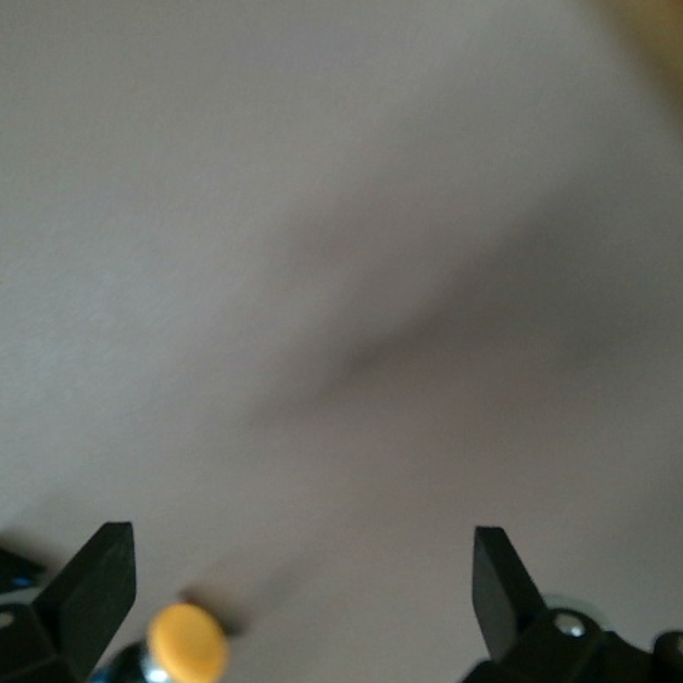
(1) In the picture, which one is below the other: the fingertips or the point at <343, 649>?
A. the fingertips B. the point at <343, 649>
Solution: B
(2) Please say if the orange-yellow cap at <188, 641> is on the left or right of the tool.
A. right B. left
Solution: B
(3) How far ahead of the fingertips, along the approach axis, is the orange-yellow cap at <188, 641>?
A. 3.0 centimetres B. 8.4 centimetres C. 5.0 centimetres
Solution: B
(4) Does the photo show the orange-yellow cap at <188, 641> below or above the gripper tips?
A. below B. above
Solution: A
